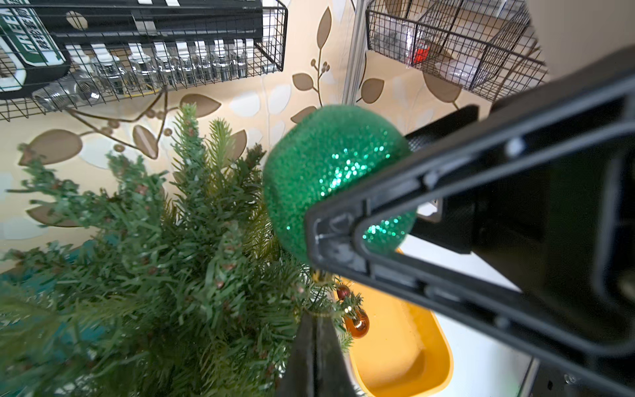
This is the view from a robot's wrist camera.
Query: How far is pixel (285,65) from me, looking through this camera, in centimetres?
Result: 56.0 centimetres
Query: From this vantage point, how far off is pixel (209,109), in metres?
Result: 0.499 metres
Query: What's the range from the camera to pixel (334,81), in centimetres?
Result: 69.7 centimetres
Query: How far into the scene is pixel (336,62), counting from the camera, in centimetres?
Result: 65.8 centimetres
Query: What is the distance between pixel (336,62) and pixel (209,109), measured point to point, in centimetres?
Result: 38.9 centimetres
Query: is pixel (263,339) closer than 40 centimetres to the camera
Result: yes
